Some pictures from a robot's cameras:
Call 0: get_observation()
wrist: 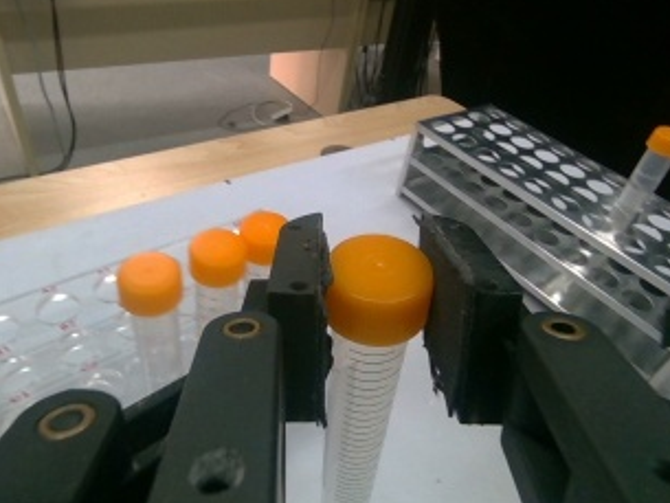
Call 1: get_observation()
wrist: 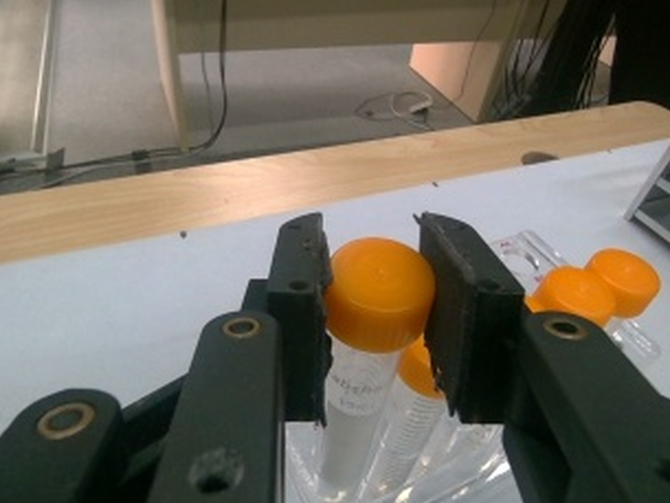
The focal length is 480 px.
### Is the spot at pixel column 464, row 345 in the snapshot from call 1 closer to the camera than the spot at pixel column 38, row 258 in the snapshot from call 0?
Yes

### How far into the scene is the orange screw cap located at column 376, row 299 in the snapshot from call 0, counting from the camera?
92 millimeters

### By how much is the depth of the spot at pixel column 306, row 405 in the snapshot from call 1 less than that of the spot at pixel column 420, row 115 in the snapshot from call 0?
544 millimeters

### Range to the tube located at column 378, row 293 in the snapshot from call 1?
96 millimeters

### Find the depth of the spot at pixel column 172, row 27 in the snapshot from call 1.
1304 millimeters

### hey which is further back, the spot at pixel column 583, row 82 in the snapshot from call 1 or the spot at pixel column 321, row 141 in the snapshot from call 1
The spot at pixel column 321, row 141 in the snapshot from call 1

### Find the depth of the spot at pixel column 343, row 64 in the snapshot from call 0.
1784 millimeters

